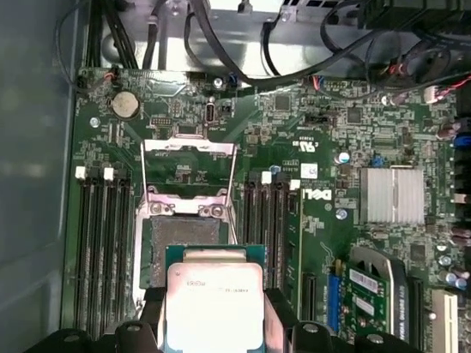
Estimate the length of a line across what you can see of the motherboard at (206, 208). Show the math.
Actual size ≈ 29.8 cm
Opposite edges: (67, 199), (450, 225)
Size in pixels = √((450 - 67)² + (225 - 199)²) = 384 px
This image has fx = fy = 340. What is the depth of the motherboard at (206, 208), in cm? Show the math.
Depth = focal length · actual size / size in pixels = 340 · 29.8 / 384 = 26.4 cm
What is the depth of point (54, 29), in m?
0.223
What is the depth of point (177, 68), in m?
0.283
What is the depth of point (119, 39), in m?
0.281
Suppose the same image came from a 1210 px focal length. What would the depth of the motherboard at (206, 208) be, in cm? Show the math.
Depth = focal length · actual size / size in pixels = 1210 · 29.8 / 384 = 93.9 cm
